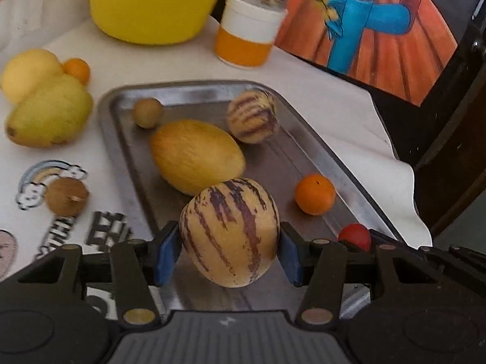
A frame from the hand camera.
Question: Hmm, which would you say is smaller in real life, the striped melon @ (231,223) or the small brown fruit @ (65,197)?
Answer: small brown fruit

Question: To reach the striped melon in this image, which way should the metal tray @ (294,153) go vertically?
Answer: down

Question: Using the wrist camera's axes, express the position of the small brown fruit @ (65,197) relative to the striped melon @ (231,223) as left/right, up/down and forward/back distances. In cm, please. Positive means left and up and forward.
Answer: (10.0, 0.1, 4.7)

